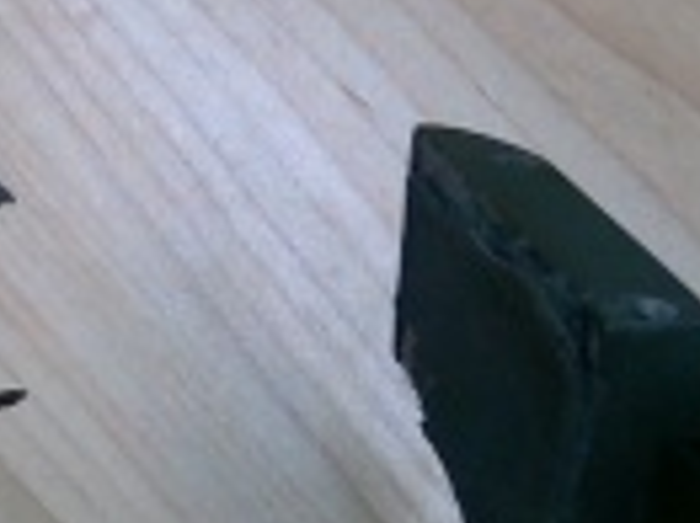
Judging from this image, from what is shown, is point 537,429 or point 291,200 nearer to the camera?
point 537,429

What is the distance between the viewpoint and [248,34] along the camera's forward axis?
0.17 metres

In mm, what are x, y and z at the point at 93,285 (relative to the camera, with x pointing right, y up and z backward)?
(-34, -3, -152)

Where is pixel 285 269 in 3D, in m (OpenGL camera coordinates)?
(-0.009, -0.001, -0.154)

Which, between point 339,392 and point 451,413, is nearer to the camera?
point 451,413

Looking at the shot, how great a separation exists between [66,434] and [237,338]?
25 millimetres

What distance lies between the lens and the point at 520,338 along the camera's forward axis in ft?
0.28

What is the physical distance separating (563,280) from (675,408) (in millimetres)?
10

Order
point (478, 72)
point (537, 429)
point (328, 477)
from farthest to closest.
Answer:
point (478, 72), point (328, 477), point (537, 429)

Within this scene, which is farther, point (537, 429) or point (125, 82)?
point (125, 82)

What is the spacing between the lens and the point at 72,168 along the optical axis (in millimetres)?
157

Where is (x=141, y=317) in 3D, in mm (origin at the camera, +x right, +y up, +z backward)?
(-27, -7, -150)

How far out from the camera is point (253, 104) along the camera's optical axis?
162 mm

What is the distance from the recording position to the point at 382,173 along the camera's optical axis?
0.522 feet

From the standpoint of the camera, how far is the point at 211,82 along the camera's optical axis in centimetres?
16.3

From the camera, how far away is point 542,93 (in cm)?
16.5

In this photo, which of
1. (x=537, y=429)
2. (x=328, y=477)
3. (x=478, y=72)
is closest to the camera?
(x=537, y=429)

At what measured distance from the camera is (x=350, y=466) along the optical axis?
0.476 feet

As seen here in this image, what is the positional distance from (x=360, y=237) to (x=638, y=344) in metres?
0.08

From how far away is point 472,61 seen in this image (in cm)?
16.6

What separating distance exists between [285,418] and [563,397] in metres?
0.07

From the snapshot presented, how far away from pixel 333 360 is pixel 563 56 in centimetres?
5.4
